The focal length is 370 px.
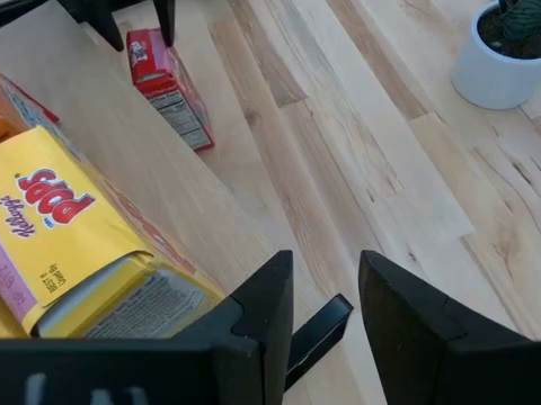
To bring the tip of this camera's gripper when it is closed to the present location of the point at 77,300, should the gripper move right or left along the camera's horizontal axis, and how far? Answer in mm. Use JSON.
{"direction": "left", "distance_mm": 70}

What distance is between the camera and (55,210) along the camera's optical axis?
0.369 ft

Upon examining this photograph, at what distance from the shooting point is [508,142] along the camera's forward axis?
40.7 cm

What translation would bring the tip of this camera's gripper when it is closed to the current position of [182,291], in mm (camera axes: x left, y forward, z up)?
(49, 26, -13)

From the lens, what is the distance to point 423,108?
440 millimetres

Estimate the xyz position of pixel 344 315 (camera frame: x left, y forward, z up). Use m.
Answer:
(-0.037, 0.179, -0.056)

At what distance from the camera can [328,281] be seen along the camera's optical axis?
0.366 meters

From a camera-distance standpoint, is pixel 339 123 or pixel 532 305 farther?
pixel 339 123

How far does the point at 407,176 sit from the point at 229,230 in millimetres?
251

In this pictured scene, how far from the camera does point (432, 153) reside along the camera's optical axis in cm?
41.3

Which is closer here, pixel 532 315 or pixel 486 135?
pixel 532 315

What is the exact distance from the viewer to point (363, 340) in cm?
34.0

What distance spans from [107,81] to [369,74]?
0.318 meters

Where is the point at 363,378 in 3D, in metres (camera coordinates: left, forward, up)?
(-0.085, 0.326, -0.161)

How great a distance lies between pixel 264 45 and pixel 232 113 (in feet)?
0.409

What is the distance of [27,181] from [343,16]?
523mm

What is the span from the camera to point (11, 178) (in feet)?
0.391

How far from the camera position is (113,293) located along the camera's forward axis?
106 millimetres

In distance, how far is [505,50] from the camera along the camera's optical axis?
1.247 ft

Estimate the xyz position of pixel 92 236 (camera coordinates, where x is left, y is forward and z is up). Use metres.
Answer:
(0.051, 0.109, -0.010)

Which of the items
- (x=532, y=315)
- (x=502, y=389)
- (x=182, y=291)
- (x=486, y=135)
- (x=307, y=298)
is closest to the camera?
(x=502, y=389)

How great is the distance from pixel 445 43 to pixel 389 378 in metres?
0.521

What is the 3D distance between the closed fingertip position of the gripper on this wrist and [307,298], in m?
0.111

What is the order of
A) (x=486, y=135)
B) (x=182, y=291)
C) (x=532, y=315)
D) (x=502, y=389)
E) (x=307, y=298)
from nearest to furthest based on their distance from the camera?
(x=502, y=389), (x=182, y=291), (x=307, y=298), (x=532, y=315), (x=486, y=135)

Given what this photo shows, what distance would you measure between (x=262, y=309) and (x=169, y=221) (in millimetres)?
186

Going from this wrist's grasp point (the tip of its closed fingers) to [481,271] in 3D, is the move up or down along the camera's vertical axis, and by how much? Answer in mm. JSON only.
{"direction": "down", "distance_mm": 50}

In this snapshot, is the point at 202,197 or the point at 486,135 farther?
the point at 486,135
